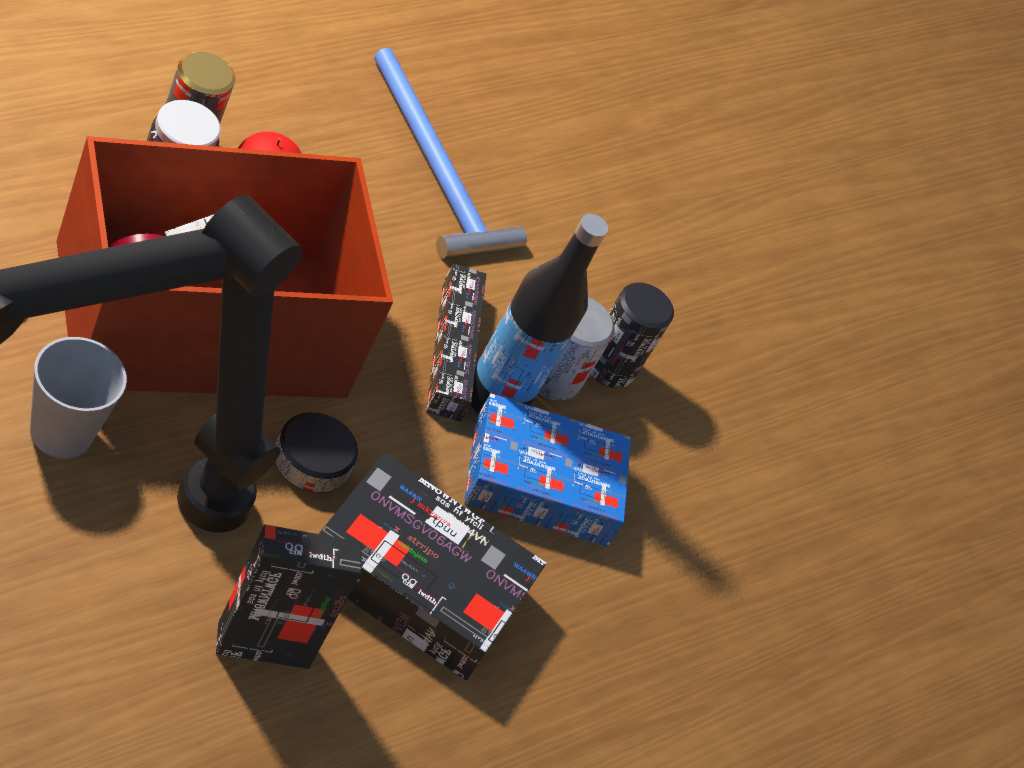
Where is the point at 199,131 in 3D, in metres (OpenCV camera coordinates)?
(-0.340, -0.274, 2.388)

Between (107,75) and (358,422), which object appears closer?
(358,422)

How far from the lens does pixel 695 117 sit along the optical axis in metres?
2.90

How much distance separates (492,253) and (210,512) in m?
0.57

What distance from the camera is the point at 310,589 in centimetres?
206.9

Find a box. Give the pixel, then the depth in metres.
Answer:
(548,470), 2.379 metres

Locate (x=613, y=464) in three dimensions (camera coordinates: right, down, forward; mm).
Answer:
(112, 89, 2417)

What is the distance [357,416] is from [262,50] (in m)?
0.55

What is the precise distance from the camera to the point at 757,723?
233.4cm

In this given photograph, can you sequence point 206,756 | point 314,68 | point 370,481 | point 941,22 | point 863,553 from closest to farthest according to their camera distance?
point 206,756 < point 370,481 < point 863,553 < point 314,68 < point 941,22

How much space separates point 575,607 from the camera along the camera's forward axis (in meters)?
2.34

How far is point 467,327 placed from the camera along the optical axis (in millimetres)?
2481

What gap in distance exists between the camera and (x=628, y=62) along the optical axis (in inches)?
115.05

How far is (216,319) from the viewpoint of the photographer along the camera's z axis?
224.5cm

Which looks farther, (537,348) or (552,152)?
(552,152)

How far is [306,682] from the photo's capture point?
217.2 centimetres

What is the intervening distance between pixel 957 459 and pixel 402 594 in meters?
0.82

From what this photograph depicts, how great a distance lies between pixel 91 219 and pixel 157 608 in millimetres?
405
